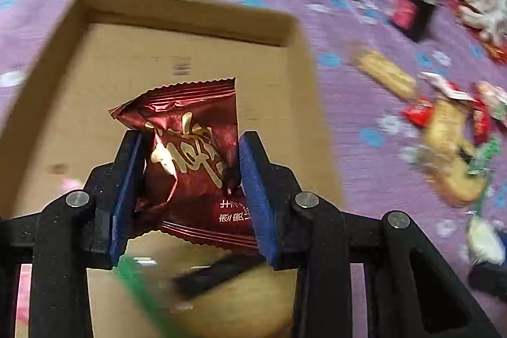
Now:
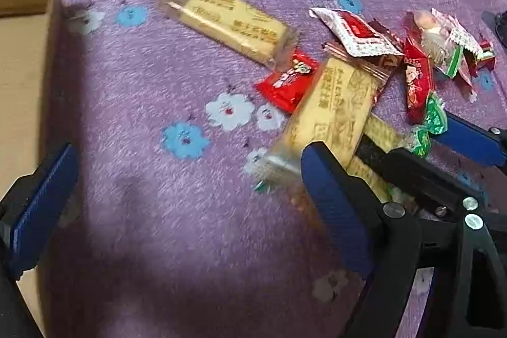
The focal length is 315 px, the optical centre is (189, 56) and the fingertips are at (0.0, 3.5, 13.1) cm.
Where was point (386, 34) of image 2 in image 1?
[464, 91]
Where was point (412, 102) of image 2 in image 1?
[478, 132]
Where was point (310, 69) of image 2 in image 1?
[431, 104]
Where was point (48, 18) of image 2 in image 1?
[299, 50]
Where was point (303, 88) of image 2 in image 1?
[428, 113]
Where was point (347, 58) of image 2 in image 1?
[448, 100]
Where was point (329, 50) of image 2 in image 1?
[437, 96]
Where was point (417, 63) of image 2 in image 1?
[481, 109]
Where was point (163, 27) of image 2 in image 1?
[348, 70]
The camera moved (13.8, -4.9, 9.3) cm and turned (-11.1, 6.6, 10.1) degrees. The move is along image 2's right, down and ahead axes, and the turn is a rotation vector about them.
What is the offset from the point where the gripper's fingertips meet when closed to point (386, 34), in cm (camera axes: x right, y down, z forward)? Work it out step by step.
Same point in image 1: (464, 91)
Lens distortion: significant, but it mostly cancels in the depth
Without the rotation = (464, 91) rotated by (11.1, -6.6, -10.1) degrees = (405, -12)
Shift in y = -12 - 34 = -46 px
Pixels from centre = -12 - 56 = -68 px
Depth = (focal length · move down - pixels from centre · move ahead) / shift = (315 · (-4.9) - (-68) · 9.3) / (-46) = (-1543.5 - (-632.4)) / (-46) = -911.1 / (-46) = 19.8 cm
Right of the camera ≈ 14.4 cm
Down from the camera ≈ -1.6 cm
From the fingertips = (right, down, depth) - fingertips = (14.4, -1.6, 19.8) - (0.0, 3.5, 13.1) = (14.4, -5.1, 6.7) cm
Between the fingers? no
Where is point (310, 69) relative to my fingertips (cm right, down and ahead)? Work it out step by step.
Same point in image 1: (431, 104)
Lens distortion: too large to triangulate
Depth ≈ 17.6 cm
Right of the camera ≈ 7.1 cm
Down from the camera ≈ 0.8 cm
From the fingertips = (right, down, depth) - fingertips = (7.1, 0.8, 17.6) - (0.0, 3.5, 13.1) = (7.1, -2.7, 4.5) cm
Between the fingers? no
